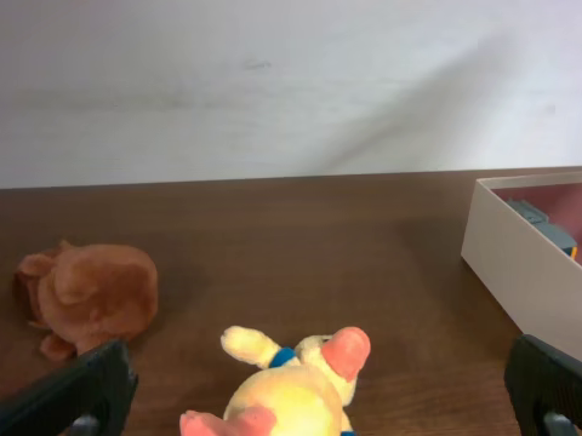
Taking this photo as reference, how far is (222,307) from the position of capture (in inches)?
14.36

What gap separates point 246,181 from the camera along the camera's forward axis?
0.60 m

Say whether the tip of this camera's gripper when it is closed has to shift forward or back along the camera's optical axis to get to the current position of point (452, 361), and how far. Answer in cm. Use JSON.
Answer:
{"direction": "forward", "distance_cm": 20.2}

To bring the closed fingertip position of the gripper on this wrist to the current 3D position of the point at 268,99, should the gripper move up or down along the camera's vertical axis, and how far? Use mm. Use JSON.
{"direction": "up", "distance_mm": 198}

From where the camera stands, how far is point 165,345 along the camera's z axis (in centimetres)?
32.9

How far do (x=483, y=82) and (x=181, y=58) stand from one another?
1.382ft

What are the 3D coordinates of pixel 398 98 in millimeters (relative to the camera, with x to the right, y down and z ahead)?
(155, -172, 555)

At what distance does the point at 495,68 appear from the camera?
53.8cm

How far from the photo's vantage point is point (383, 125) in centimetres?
57.4

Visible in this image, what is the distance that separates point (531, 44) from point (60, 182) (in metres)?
0.71

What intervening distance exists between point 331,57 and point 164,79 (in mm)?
225

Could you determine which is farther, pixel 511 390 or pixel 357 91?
pixel 357 91

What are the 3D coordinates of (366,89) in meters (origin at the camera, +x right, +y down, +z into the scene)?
(0.108, -0.182, 0.548)

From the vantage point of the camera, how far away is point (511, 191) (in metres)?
0.37

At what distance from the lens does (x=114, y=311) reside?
1.018 ft

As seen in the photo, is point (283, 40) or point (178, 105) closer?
point (283, 40)

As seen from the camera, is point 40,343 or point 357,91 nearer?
point 40,343

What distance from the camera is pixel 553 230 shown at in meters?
0.33

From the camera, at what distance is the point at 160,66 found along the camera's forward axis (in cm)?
52.9

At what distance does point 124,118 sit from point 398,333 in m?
0.46

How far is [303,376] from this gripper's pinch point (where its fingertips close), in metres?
0.14

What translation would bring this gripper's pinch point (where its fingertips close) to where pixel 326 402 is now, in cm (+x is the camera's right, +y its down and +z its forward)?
(1.2, 6.6, 11.7)

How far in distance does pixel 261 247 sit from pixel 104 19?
1.135 ft

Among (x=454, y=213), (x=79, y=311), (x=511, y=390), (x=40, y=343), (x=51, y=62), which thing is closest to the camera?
(x=511, y=390)

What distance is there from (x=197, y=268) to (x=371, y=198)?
0.26m

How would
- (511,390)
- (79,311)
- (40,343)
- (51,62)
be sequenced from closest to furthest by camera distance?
1. (511,390)
2. (79,311)
3. (40,343)
4. (51,62)

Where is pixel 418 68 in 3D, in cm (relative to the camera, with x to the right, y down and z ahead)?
(17.9, -20.9, 53.6)
